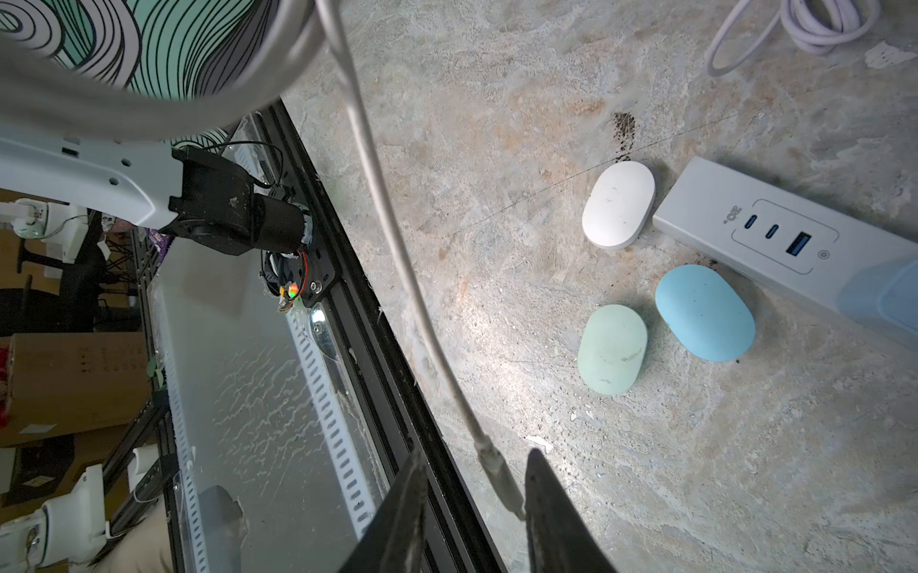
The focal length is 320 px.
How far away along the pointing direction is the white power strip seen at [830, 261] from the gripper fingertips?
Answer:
About 9.7 cm
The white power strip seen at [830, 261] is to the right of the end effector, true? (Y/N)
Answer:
Y
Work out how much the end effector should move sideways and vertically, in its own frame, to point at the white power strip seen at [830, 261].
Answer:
Right 19.1 cm and up 2.1 cm
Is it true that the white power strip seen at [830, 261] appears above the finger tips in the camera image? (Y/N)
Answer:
Y
